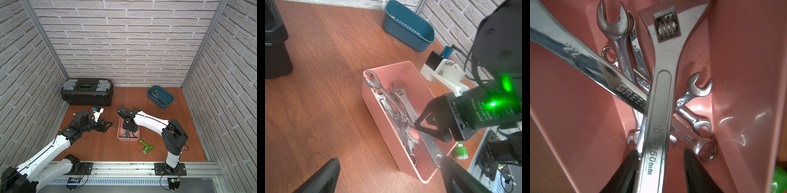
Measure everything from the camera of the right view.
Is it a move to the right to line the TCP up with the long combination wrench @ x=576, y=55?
no
